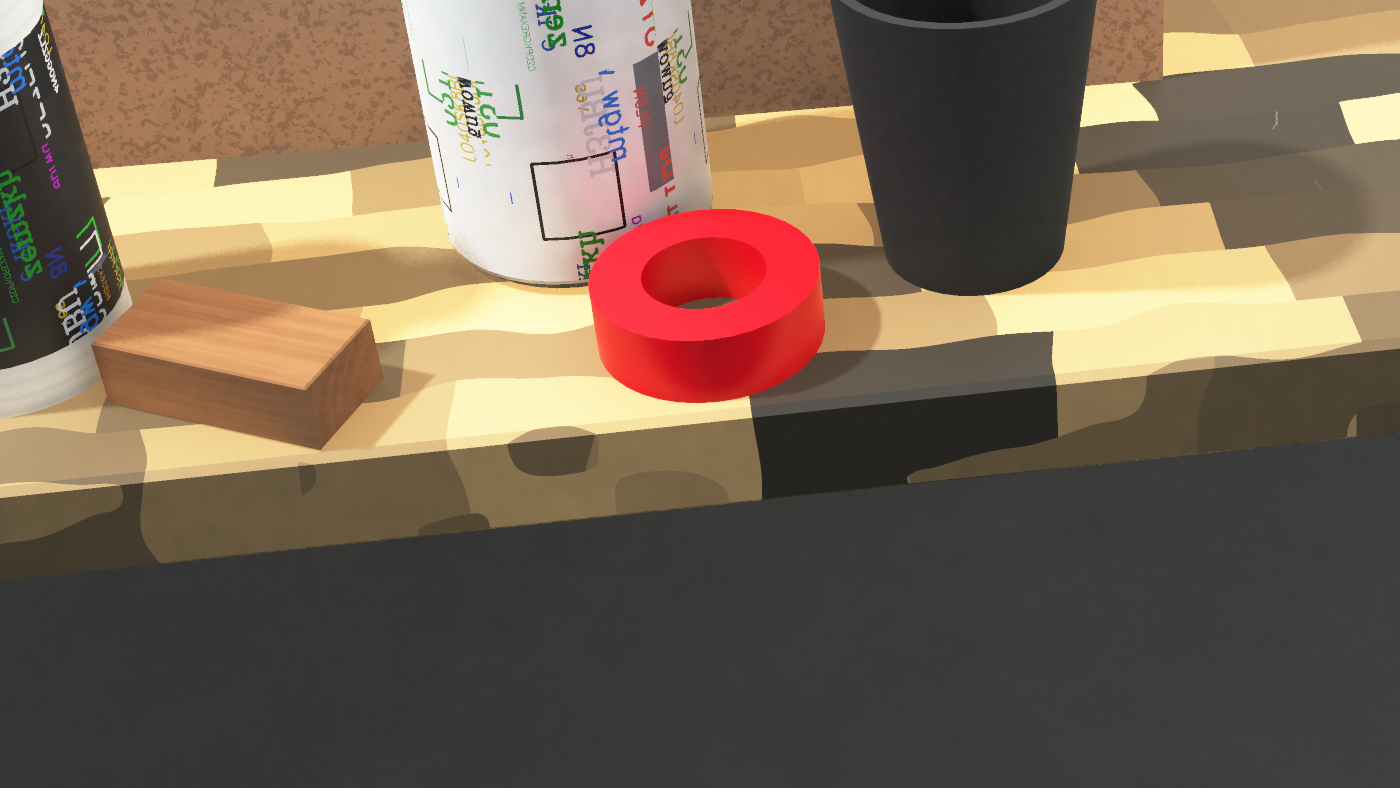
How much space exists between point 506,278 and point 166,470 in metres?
0.105

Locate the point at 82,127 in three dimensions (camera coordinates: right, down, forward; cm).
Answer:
(-18.2, -7.8, 71.4)

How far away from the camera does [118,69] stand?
0.702m

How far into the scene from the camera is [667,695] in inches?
56.42

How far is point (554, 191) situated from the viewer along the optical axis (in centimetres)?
62.3

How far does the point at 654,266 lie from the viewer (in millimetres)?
622

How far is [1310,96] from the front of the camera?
2.247ft

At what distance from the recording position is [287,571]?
1.560 metres

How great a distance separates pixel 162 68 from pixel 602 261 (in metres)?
0.165

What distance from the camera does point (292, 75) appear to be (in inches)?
27.66

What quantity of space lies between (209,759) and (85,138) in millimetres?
778

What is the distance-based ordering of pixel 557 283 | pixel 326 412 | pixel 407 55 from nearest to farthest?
pixel 326 412
pixel 557 283
pixel 407 55

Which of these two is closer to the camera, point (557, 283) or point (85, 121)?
point (557, 283)

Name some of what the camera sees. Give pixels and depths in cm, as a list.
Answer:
- block [239,362]: 60.0 cm

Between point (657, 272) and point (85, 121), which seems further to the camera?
point (85, 121)

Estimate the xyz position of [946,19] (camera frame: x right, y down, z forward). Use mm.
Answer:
(64, -98, 633)

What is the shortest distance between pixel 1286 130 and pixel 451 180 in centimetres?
23.1

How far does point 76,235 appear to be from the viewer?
61.3cm
